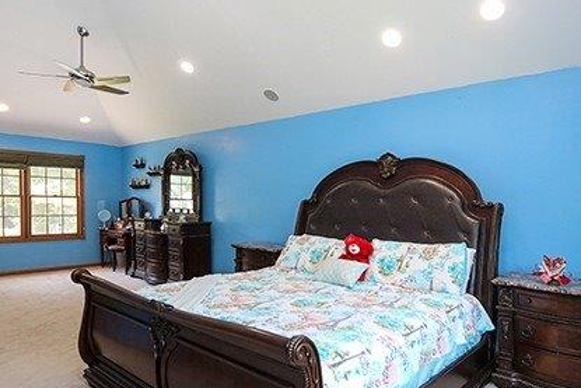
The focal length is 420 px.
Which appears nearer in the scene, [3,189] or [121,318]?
[121,318]

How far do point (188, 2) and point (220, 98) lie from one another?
4.96 ft

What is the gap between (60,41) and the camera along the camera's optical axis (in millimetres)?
5575

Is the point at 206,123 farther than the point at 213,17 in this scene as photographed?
Yes

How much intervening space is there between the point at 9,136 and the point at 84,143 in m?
1.27

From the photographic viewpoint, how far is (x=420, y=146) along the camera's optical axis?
4088mm

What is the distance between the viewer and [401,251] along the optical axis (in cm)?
351

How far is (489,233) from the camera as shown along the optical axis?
345 cm

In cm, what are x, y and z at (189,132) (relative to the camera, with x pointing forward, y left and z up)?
(678, 163, 98)

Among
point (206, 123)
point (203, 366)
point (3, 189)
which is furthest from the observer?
point (3, 189)

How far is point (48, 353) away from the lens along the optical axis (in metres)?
3.65

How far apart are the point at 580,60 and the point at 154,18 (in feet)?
13.0

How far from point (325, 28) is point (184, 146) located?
3833mm

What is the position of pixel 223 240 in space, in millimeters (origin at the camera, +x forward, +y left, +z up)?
(6272, 1022, -709)

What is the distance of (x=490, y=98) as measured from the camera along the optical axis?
3.69 meters

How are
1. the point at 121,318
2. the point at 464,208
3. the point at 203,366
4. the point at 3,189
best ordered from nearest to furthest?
1. the point at 203,366
2. the point at 121,318
3. the point at 464,208
4. the point at 3,189

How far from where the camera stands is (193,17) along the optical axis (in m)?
4.26

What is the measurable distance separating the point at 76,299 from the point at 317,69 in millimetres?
4407

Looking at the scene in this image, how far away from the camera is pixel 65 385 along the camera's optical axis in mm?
3000

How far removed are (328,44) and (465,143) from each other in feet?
5.09

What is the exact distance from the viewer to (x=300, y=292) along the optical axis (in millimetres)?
3083

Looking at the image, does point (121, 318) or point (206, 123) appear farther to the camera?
point (206, 123)

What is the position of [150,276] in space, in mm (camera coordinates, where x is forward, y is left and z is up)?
(6847, 2340, -1386)
